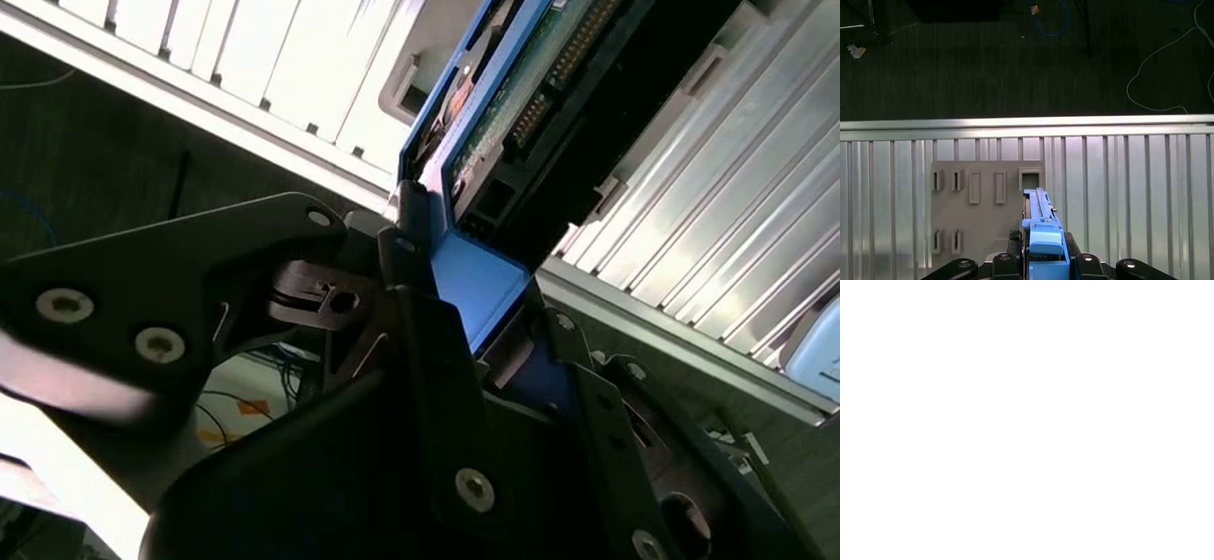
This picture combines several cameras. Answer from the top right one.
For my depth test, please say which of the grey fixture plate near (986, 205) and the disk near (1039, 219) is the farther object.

grey fixture plate

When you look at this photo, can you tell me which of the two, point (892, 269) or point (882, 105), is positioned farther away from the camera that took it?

point (882, 105)

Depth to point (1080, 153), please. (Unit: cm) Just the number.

43.3

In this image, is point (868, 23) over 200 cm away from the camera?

No

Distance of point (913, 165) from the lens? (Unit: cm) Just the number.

42.6

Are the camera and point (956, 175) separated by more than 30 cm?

Yes

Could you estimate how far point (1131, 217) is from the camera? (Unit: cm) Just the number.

43.4

